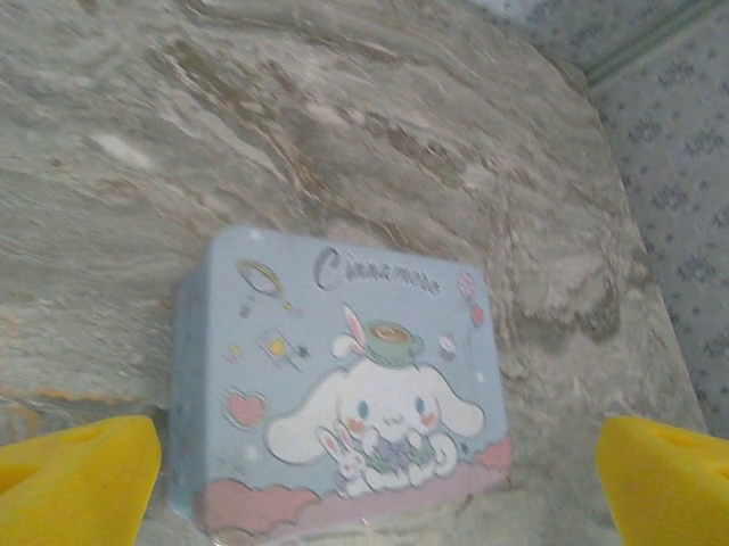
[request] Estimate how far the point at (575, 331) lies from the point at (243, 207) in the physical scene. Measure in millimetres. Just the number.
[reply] 368
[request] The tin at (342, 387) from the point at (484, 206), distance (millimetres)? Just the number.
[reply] 286
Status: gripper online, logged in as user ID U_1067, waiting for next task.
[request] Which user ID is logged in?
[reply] The logged-in user ID is U_1067.
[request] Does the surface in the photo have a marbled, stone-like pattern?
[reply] Yes, the surface has a marbled, stone-like pattern.
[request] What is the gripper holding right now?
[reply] The gripper isn't holding anything.
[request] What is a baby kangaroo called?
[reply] A joey
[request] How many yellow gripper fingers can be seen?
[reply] Two
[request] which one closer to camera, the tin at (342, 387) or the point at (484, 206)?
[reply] tin at (342, 387)
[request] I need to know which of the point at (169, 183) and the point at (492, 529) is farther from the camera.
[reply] point at (492, 529)
